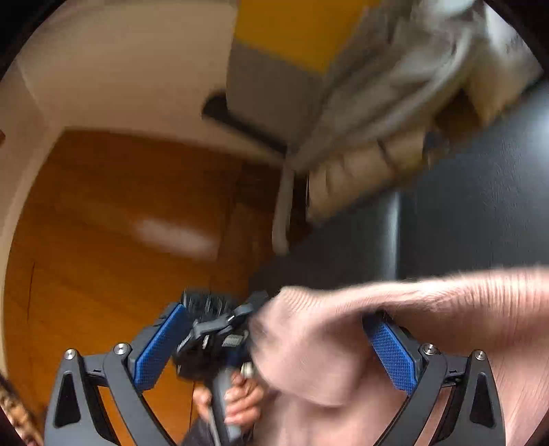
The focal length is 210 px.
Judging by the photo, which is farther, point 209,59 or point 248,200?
point 248,200

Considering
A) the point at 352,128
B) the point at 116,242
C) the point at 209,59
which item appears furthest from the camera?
the point at 116,242

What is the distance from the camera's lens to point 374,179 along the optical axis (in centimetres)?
40.0

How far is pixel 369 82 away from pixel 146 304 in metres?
1.304

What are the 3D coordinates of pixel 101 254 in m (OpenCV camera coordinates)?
(-1.019, 0.114, 0.942)

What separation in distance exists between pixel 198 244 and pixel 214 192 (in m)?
0.333

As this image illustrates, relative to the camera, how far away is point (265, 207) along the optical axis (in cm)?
127.5

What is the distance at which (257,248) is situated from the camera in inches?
47.30

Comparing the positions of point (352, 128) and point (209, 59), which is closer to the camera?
point (352, 128)

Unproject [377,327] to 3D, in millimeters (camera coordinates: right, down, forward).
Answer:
(52, 45, 88)

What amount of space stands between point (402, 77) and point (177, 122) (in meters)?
1.253

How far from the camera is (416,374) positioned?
5.1cm

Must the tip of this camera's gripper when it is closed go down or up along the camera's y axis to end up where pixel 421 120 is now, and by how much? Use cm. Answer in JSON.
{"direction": "up", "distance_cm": 24.4}

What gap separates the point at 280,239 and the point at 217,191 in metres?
0.698

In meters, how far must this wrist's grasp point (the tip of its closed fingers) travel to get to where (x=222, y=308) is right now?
0.294

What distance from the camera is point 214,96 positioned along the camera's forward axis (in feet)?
2.912

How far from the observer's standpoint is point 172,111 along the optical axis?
100.3cm

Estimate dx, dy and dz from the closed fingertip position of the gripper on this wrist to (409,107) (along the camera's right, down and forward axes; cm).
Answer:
(25.2, -27.4, 14.5)

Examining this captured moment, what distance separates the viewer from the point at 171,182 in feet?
3.869

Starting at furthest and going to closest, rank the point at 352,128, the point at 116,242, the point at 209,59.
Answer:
the point at 116,242 → the point at 209,59 → the point at 352,128

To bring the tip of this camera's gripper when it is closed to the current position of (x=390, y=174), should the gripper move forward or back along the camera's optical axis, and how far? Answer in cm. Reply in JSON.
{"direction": "forward", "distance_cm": 22.8}

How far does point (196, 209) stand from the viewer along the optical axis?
1.176 m

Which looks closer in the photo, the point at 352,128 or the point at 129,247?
the point at 352,128

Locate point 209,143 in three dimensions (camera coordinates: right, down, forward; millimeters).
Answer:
(-425, -611, 1267)

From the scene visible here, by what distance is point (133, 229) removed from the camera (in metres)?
1.042

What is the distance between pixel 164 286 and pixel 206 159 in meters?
0.845

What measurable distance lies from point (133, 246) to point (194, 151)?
731mm
